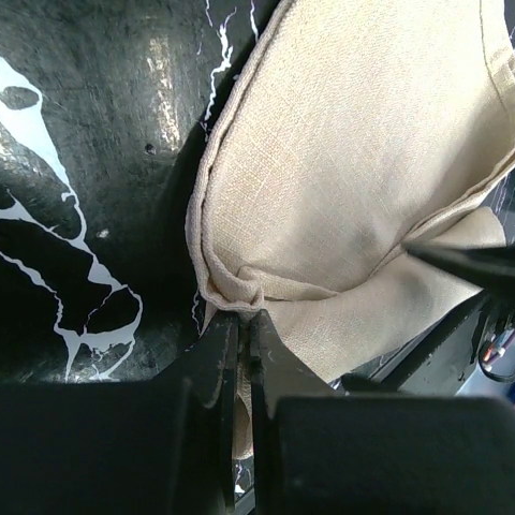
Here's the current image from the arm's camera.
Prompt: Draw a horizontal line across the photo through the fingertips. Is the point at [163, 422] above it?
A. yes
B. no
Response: B

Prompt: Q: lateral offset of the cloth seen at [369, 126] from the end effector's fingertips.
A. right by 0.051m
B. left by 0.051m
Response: A

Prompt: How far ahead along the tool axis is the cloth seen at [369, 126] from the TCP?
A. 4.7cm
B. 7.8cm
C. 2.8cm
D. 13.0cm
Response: B

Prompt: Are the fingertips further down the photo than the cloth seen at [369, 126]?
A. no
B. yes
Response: B

